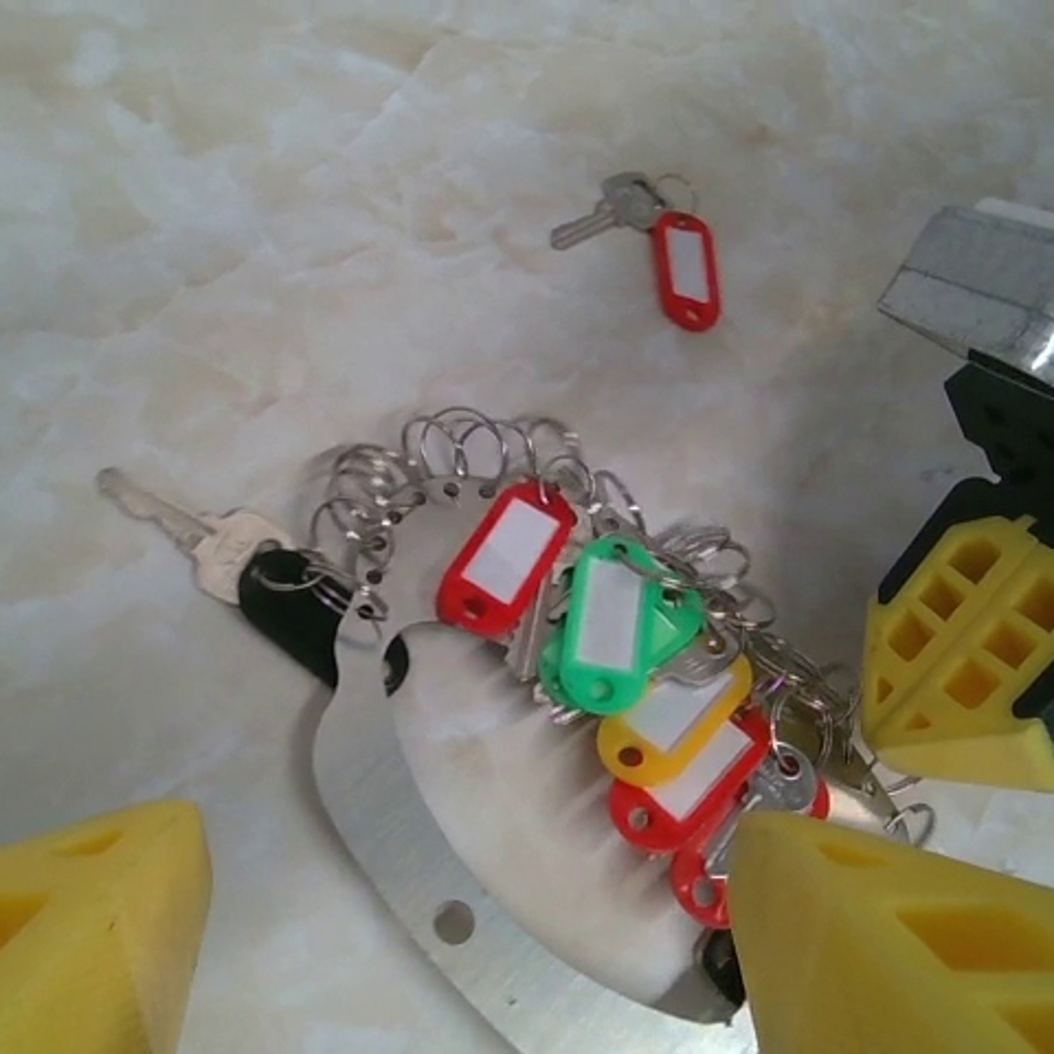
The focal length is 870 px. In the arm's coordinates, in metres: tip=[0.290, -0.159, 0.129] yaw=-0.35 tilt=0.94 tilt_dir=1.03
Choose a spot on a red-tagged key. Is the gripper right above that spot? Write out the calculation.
Red-tagged key: pixel (490, 582)
Where the gripper would land: (337, 905)
Error right in the image: about 0.032 m
Error up in the image: about 0.077 m
Image right, in the arm's axes = (cos(yaw), sin(yaw)) = (cos(-0.35), sin(-0.35)) = (0.939, -0.343)
Image up, in the arm's axes = (-sin(yaw), cos(yaw)) = (0.343, 0.939)
Move = error right * image right + error up * image up = 0.032 * (0.939, -0.343) + 0.077 * (0.343, 0.939) = (0.056, 0.061) m
Target = tip + move = (0.290, -0.159) + (0.056, 0.061) = (0.346, -0.098) m
Distance to move = sqrt(0.056^2 + 0.061^2) = 0.083 m
Lined up (within 0.02 m)? 0.083 >= 0.02, so no
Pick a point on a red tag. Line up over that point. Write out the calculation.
Red tag: pixel (662, 817)
Where the gripper would land: (337, 905)
Error right in the image: about 0.073 m
Error up in the image: about 0.020 m
Image right, in the arm's axes = (cos(yaw), sin(yaw)) = (cos(-0.35), sin(-0.35)) = (0.939, -0.343)
Image up, in the arm's axes = (-sin(yaw), cos(yaw)) = (0.343, 0.939)
Move = error right * image right + error up * image up = 0.073 * (0.939, -0.343) + 0.020 * (0.343, 0.939) = (0.075, -0.006) m
Target = tip + move = (0.290, -0.159) + (0.075, -0.006) = (0.365, -0.165) m
Distance to move = sqrt(0.075^2 + (-0.006)^2) = 0.075 m
Lined up before the move (within 0.02 m)? 0.075 >= 0.02, so no
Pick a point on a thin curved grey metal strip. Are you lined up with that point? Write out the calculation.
Thin curved grey metal strip: pixel (545, 1004)
Where the gripper would land: (337, 905)
Error right in the image: about 0.049 m
Error up in the image: about -0.020 m
Image right, in the arm's axes = (cos(yaw), sin(yaw)) = (cos(-0.35), sin(-0.35)) = (0.939, -0.343)
Image up, in the arm's axes = (-sin(yaw), cos(yaw)) = (0.343, 0.939)
Move = error right * image right + error up * image up = 0.049 * (0.939, -0.343) + (-0.020) * (0.343, 0.939) = (0.039, -0.036) m
Target = tip + move = (0.290, -0.159) + (0.039, -0.036) = (0.329, -0.195) m
Distance to move = sqrt(0.039^2 + (-0.036)^2) = 0.053 m
Lined up (within 0.02 m)? 0.053 >= 0.02, so no
